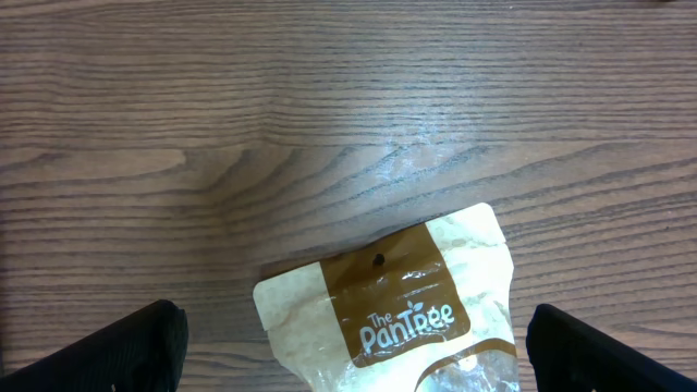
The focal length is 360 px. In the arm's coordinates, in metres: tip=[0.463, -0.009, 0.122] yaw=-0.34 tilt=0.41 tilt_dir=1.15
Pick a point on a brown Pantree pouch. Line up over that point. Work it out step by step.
Brown Pantree pouch: pixel (403, 316)
Going straight down, the gripper lands at: (340, 242)
Error right in the picture ≈ 0.035 m
Error up in the picture ≈ -0.038 m
Picture right, in the arm's axes = (cos(yaw), sin(yaw)) = (cos(-0.34), sin(-0.34)) = (0.943, -0.333)
Picture up, in the arm's axes = (-sin(yaw), cos(yaw)) = (0.333, 0.943)
Move = error right × picture right + error up × picture up = 0.035 × (0.943, -0.333) + (-0.038) × (0.333, 0.943) = (0.020, -0.047) m
Goal = tip + move = (0.463, -0.009) + (0.020, -0.047) = (0.483, -0.056) m
Length of the move = √(0.020² + (-0.047)²) = 0.051 m
Lined up before the move (within 0.02 m)? 0.051 ≥ 0.02, so no
